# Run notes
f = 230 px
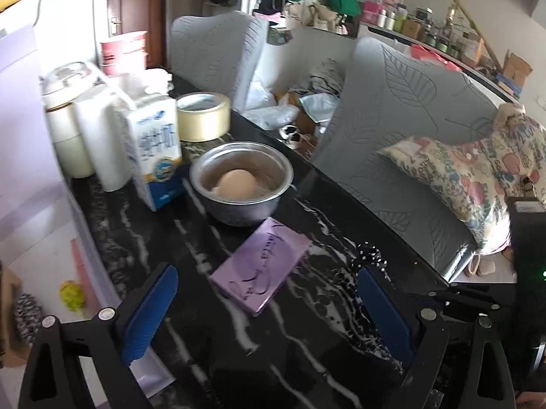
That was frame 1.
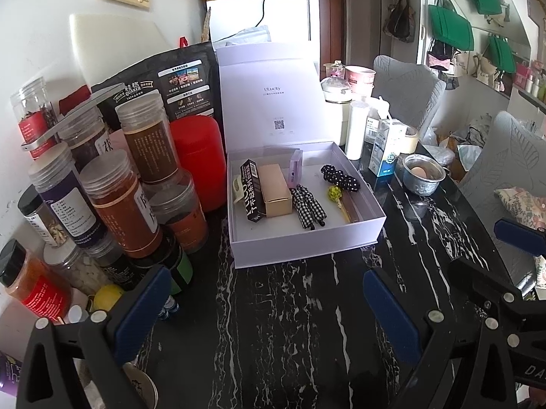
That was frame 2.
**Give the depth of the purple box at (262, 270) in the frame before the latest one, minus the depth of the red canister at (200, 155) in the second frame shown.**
-13.9 cm

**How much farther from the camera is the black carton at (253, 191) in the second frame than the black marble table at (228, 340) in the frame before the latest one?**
21.1 cm

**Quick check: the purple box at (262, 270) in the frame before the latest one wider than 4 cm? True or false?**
true

